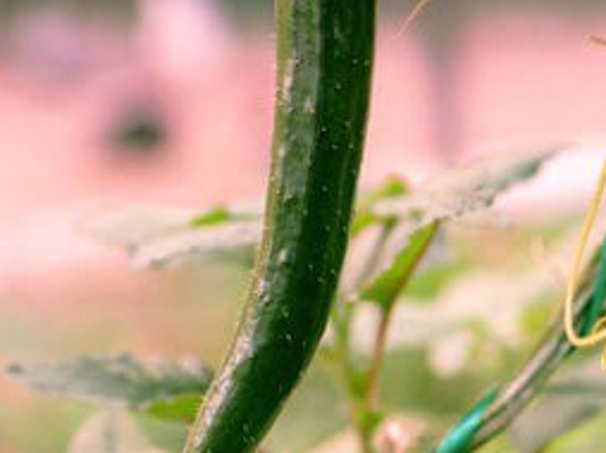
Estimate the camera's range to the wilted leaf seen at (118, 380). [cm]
92.9
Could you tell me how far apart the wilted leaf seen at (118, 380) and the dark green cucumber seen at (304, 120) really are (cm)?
18.0
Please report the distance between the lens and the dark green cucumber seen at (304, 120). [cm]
78.8
